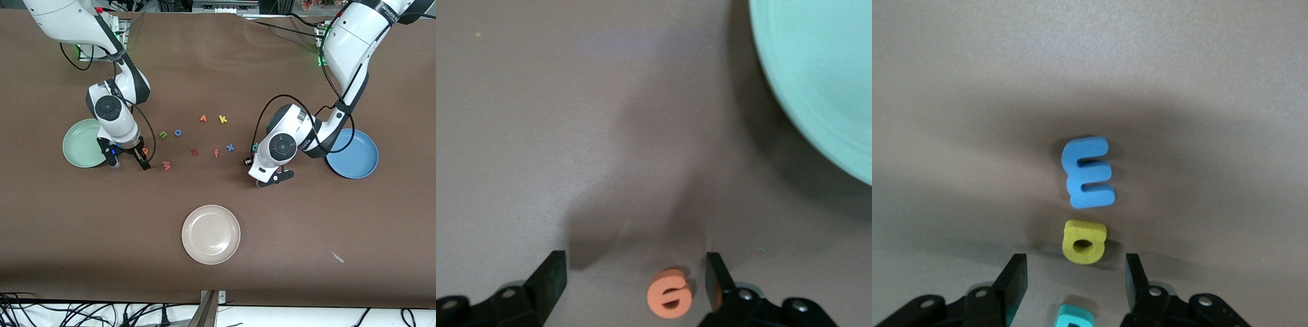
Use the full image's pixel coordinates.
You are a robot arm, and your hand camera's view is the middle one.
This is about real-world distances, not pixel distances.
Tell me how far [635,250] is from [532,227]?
64 mm

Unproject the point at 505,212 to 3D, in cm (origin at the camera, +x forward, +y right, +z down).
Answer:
(15.9, -9.1, 2.9)

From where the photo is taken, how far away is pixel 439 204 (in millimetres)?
161

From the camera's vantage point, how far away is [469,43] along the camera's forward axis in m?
0.150

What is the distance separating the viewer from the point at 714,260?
136mm

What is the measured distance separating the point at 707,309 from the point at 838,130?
0.124 metres

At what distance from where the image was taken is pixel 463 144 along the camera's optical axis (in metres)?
0.156

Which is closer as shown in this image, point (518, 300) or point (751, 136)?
point (518, 300)

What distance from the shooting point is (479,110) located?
153 mm

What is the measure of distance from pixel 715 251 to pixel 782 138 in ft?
0.245

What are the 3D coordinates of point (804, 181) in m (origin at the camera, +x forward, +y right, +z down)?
(0.146, 0.083, 0.009)

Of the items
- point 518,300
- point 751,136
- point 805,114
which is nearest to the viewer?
point 518,300

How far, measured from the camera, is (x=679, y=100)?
146 millimetres

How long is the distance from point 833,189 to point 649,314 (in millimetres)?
130

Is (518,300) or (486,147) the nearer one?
(518,300)

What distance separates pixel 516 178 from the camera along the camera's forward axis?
0.156 m

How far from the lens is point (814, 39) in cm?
13.3
